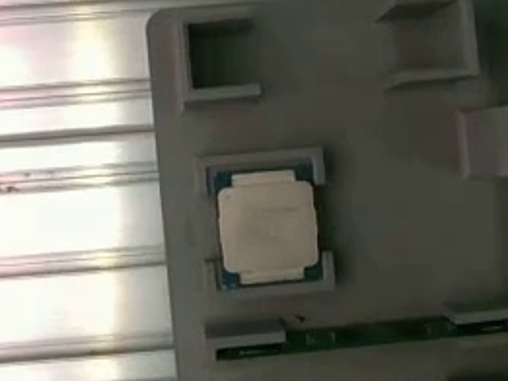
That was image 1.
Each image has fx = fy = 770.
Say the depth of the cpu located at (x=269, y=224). Roughly 346 mm
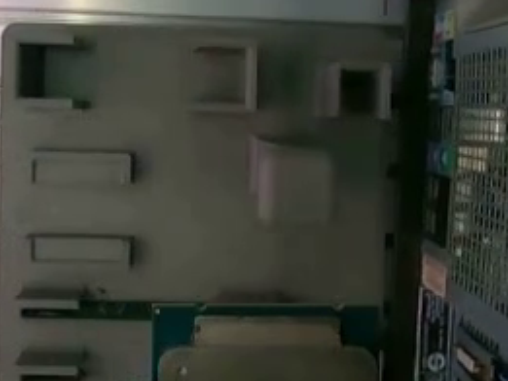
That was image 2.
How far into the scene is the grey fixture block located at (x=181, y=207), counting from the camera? Roughly 433 mm
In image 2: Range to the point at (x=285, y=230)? Roughly 440 mm
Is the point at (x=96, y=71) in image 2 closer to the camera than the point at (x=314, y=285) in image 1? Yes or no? No
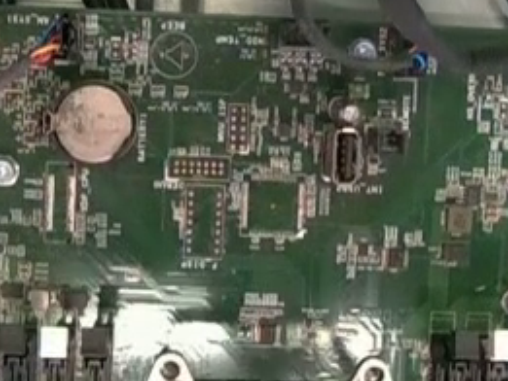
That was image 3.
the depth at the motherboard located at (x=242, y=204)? Roughly 214 mm
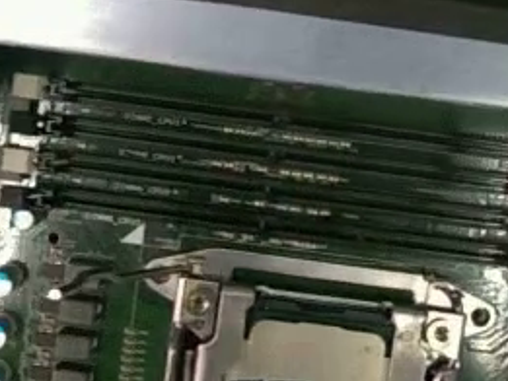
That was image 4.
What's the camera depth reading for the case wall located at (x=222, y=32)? Roughly 75 mm
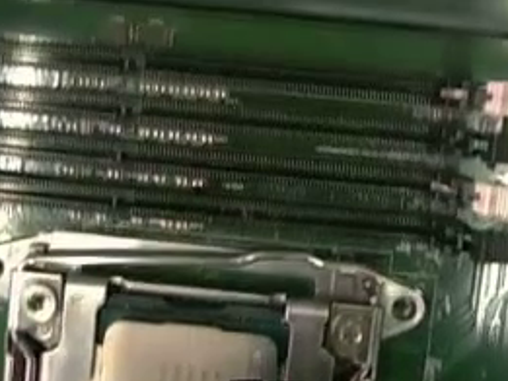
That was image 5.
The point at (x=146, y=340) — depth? Roughly 175 mm
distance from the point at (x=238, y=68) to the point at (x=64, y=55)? Roughly 39 mm
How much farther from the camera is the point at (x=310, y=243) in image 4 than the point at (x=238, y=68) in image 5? 59 mm
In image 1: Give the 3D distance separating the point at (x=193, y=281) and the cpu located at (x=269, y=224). Roughly 45 mm
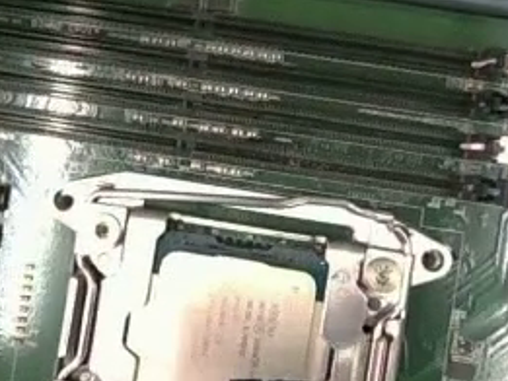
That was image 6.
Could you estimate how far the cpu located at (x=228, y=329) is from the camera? Roughly 194 mm
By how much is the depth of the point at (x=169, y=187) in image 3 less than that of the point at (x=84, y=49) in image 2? 207 mm
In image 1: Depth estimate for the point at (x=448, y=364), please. Roughly 369 mm
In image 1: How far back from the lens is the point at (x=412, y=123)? Roughly 363 mm
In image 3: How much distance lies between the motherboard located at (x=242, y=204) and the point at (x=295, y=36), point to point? Roughly 48 mm
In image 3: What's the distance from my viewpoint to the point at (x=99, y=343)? Roughly 200 mm
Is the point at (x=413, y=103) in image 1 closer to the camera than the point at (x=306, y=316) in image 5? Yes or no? No
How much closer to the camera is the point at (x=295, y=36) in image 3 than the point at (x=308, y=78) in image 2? 224 mm
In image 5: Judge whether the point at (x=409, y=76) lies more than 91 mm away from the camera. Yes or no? Yes
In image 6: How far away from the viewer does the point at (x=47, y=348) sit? Roughly 202 mm
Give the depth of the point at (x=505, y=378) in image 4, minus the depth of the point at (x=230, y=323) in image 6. 45 mm
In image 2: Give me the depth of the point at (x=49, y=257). Roughly 421 mm
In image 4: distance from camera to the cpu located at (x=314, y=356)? Roughly 228 mm
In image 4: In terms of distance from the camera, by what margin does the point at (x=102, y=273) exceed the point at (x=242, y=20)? Roughly 151 mm
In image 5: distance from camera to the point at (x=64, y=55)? Roughly 171 mm
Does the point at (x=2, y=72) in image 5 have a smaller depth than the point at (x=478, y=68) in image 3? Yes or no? Yes
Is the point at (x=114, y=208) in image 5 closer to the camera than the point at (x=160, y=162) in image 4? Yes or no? Yes
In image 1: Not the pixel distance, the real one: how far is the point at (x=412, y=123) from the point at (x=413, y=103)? Roughly 9 mm
